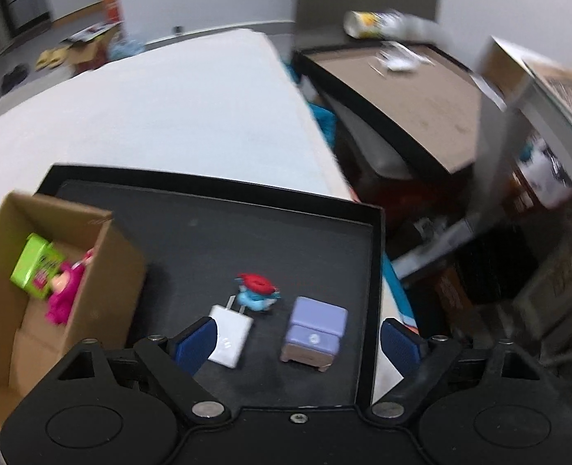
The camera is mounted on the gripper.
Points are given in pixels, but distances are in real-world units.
* **distance from the point at (275, 125) to the point at (450, 101):** 376 millimetres
* **estimated 3D distance, the point at (443, 183) to the point at (503, 399):** 361 millimetres
* **camera range to the point at (275, 125):** 390 millimetres
* **closer: the point at (281, 388) or the point at (455, 25):** The point at (281, 388)
* **the point at (450, 101) depth estimate:** 506 millimetres
